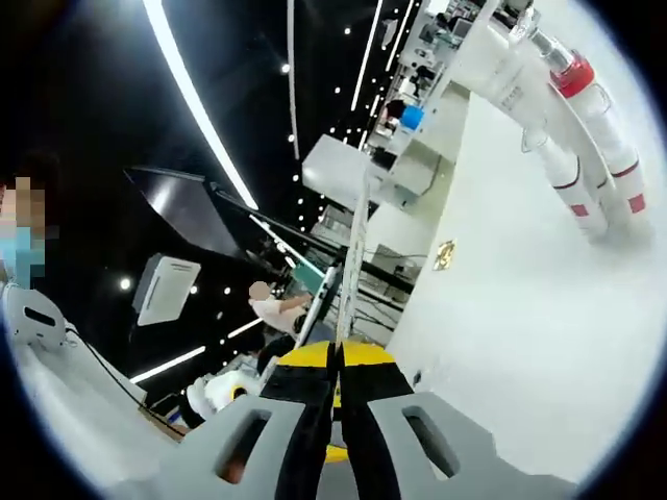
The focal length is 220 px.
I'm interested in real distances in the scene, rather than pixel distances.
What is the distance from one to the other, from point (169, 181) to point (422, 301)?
63.8cm

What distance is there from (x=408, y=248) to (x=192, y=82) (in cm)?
241.8

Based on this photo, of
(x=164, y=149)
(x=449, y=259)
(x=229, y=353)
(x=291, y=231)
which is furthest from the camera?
(x=229, y=353)

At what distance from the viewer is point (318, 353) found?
94 millimetres

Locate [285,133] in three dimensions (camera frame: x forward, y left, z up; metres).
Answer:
(3.597, 0.917, 2.045)

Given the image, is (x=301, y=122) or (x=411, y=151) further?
(x=301, y=122)

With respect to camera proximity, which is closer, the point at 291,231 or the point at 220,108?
the point at 291,231

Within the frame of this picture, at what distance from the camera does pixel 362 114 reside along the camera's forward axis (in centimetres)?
516.8

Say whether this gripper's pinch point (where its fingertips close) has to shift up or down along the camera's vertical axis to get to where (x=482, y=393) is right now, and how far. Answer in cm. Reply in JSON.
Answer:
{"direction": "down", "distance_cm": 9.2}

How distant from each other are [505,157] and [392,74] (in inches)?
245.14

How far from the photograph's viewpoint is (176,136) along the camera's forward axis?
1626mm

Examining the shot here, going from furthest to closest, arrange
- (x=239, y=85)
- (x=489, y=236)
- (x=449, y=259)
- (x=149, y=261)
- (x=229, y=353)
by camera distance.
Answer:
(x=229, y=353) → (x=239, y=85) → (x=149, y=261) → (x=449, y=259) → (x=489, y=236)

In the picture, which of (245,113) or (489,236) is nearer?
(489,236)

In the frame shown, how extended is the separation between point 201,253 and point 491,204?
358.2 cm

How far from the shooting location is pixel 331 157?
15.051 feet

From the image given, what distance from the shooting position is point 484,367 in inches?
6.55

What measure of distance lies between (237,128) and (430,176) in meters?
3.080

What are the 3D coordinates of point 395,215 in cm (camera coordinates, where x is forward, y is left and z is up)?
(201.4, -56.7, 28.8)

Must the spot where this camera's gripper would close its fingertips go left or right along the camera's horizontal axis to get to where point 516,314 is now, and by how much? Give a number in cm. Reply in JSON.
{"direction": "right", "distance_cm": 17.6}

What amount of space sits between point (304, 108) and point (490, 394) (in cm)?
445.8

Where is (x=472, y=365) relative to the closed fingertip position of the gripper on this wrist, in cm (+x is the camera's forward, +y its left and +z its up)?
(5.8, -14.3, -7.9)

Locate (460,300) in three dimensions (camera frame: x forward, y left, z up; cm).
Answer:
(28.3, -18.5, -8.1)

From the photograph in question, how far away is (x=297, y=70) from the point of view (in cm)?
257.8

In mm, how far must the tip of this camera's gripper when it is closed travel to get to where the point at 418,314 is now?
310

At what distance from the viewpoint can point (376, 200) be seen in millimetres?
4545

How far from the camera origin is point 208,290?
3.606 meters

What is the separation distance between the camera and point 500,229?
0.830ft
